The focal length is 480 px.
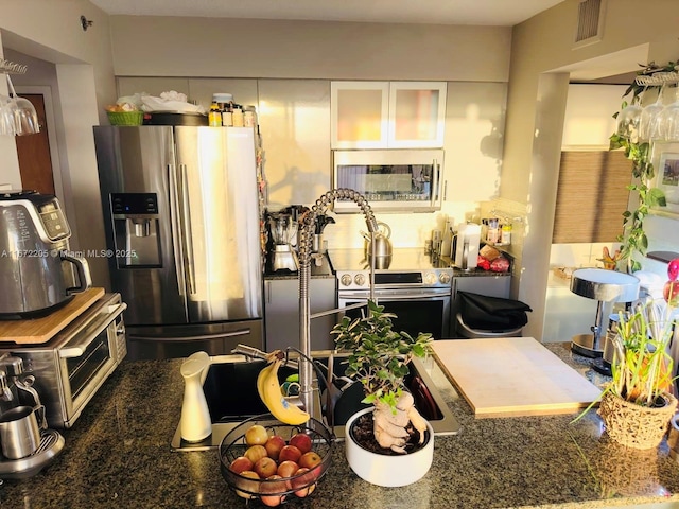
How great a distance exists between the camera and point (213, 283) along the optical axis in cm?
286

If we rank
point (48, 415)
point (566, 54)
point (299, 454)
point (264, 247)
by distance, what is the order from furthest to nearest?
point (264, 247) > point (566, 54) > point (48, 415) > point (299, 454)

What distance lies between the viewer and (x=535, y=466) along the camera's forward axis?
3.95 ft

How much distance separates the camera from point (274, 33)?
10.0 ft

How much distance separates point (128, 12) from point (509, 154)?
8.54 ft

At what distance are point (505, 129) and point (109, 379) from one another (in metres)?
2.92

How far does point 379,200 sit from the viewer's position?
3320 millimetres

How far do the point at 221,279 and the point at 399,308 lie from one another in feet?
3.84

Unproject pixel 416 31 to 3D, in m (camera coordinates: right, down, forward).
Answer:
(0.51, -1.47, 3.16)

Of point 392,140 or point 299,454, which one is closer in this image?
point 299,454

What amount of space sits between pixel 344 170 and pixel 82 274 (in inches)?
80.4

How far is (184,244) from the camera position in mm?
2770

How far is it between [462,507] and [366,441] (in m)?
0.26

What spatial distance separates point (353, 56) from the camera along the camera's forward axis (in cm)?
314

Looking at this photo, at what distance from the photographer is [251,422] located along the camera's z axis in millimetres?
1349

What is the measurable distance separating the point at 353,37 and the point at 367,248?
1473 millimetres

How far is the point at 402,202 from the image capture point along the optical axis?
334cm

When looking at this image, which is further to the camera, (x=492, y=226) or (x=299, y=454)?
(x=492, y=226)

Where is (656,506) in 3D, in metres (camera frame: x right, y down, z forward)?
(0.81, 0.65, 1.23)

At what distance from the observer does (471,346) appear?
1837 millimetres

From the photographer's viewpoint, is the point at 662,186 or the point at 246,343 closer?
the point at 662,186

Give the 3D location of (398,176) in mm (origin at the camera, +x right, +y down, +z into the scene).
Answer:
(405, -537, 3295)

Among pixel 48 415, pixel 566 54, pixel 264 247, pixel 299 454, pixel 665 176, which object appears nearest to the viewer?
pixel 299 454
